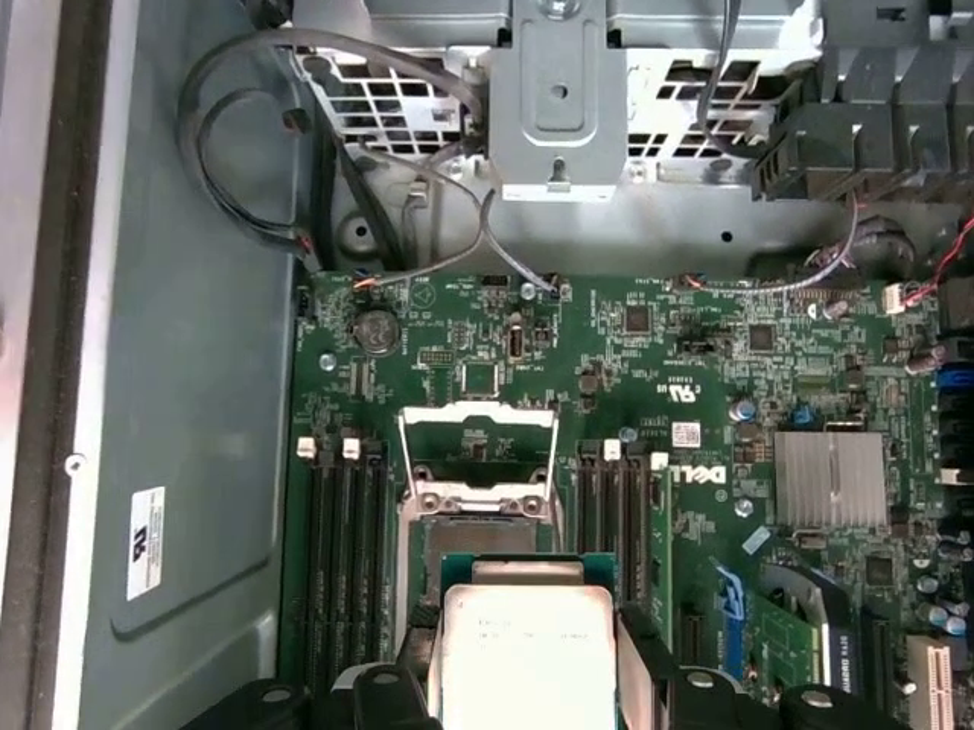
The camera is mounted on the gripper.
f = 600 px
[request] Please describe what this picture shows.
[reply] The picture shows a gripper holding a processor above the open socket of a green Dell motherboard inside a metal computer case.
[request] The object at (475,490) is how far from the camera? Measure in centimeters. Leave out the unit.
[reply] 27.2
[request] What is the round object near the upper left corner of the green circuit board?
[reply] A coin cell battery.
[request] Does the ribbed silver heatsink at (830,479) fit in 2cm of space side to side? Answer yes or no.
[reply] No.
